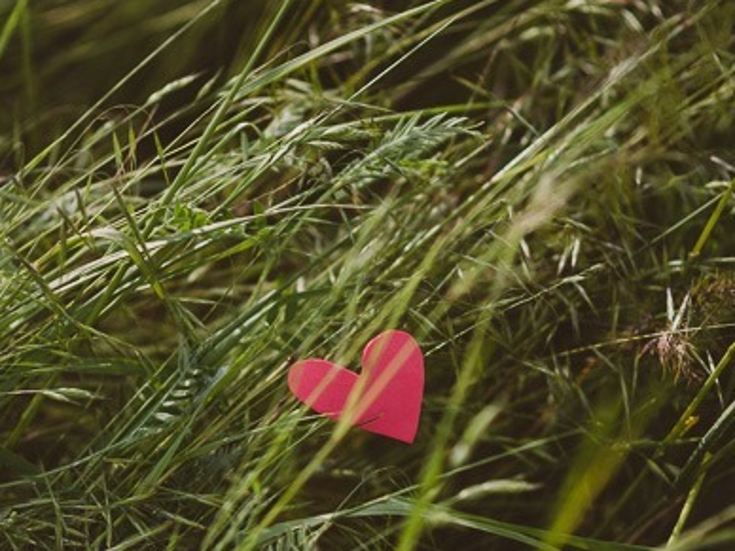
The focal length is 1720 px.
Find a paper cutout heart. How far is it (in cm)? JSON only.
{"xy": [368, 389], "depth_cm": 64.5}
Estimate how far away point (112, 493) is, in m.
0.659
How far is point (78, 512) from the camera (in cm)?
67.4
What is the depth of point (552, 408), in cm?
74.2
